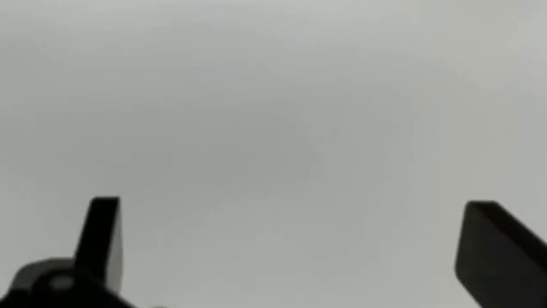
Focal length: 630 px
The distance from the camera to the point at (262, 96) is five hundred thirty millimetres.
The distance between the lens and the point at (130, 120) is five hundred sixteen millimetres.
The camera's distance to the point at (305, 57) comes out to five hundred twenty-eight millimetres.
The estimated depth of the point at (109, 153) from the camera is five hundred nineteen millimetres.
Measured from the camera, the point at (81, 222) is five hundred thirty millimetres away.
